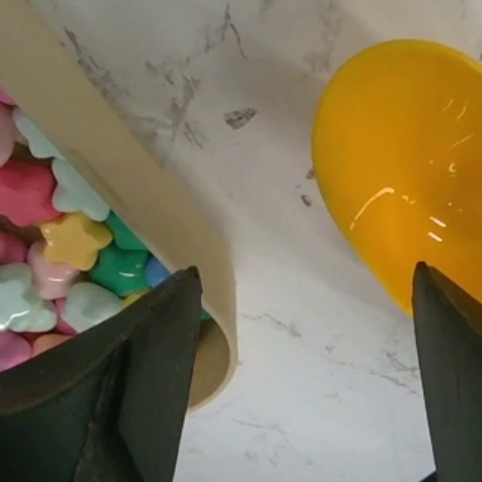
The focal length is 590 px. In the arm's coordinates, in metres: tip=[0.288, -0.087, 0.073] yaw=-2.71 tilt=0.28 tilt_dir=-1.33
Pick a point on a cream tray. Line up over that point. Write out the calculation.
Cream tray: at (47, 96)
Spot straight below the gripper: (295, 149)
Error right in the picture ≈ -0.062 m
Error up in the picture ≈ 0.040 m
Picture right, in the arm's axes = (cos(yaw), sin(yaw)) = (cos(-2.71), sin(-2.71)) = (-0.908, -0.418)
Picture up, in the arm's axes = (-sin(yaw), cos(yaw)) = (0.418, -0.908)
Move = error right × picture right + error up × picture up = -0.062 × (-0.908, -0.418) + 0.040 × (0.418, -0.908) = (0.073, -0.010) m
New position = tip + move = (0.288, -0.087) + (0.073, -0.010) = (0.361, -0.097) m
Distance to move = √(0.073² + (-0.010)²) = 0.074 m
Lined up already (within 0.02 m)? 0.074 ≥ 0.02, so no
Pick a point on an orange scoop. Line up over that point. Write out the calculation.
Orange scoop: at (437, 179)
Spot straight below the gripper: (295, 149)
Error right in the picture ≈ 0.048 m
Error up in the picture ≈ -0.007 m
Picture right, in the arm's axes = (cos(yaw), sin(yaw)) = (cos(-2.71), sin(-2.71)) = (-0.908, -0.418)
Picture up, in the arm's axes = (-sin(yaw), cos(yaw)) = (0.418, -0.908)
Move = error right × picture right + error up × picture up = 0.048 × (-0.908, -0.418) + (-0.007) × (0.418, -0.908) = (-0.047, -0.014) m
New position = tip + move = (0.288, -0.087) + (-0.047, -0.014) = (0.241, -0.101) m
Distance to move = √((-0.047)² + (-0.014)²) = 0.049 m
Lined up already (within 0.02 m)? 0.049 ≥ 0.02, so no
